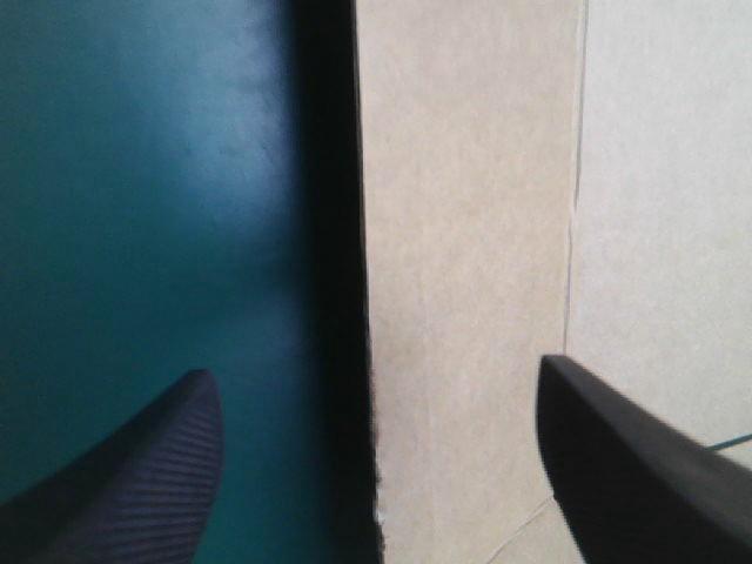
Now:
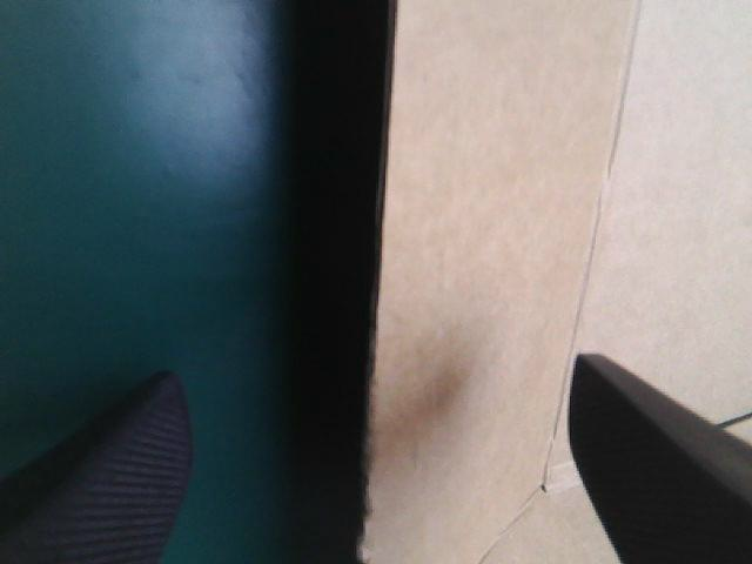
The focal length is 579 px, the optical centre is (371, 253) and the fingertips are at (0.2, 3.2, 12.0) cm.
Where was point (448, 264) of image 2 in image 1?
[425, 282]
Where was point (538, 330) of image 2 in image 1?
[522, 344]
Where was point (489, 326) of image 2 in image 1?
[471, 336]
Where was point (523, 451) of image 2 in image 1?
[525, 456]
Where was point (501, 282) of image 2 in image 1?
[477, 299]
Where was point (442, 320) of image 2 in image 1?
[426, 327]
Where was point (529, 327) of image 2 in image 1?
[512, 340]
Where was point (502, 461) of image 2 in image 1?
[503, 460]
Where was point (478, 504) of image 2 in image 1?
[484, 497]
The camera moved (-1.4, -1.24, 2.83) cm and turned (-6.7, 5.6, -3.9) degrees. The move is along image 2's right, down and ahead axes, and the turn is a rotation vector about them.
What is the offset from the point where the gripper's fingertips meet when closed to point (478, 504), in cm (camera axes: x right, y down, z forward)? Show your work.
Match in image 1: (484, 497)
Lens distortion: small
Without the rotation = (484, 497) rotated by (6.7, -5.6, 3.9) degrees = (409, 423)
Parallax in y = 423 − 504 = -81 px
Pixels from centre = 423 − 253 = 170 px
Depth = (focal length × move down − pixels from centre × move ahead) ÷ parallax = (579 × (-1.24) − 170 × 2.83) ÷ (-81) = (-717.96 − 481.1) ÷ (-81) = -1199.06 ÷ (-81) = 14.8 cm
Right of the camera = (x − centre x) × depth ÷ focal length = (478 − 371) × 14.8 ÷ 579 = 2.7 cm
Down from the camera = (y − centre y) × depth ÷ focal length = (504 − 253) × 14.8 ÷ 579 = 6.4 cm
Offset = (right, down, depth) − fingertips = (2.7, 6.4, 14.8) − (0.2, 3.2, 12.0) = (2.5, 3.2, 2.8) cm
Would closing now pinch that exact spot? no
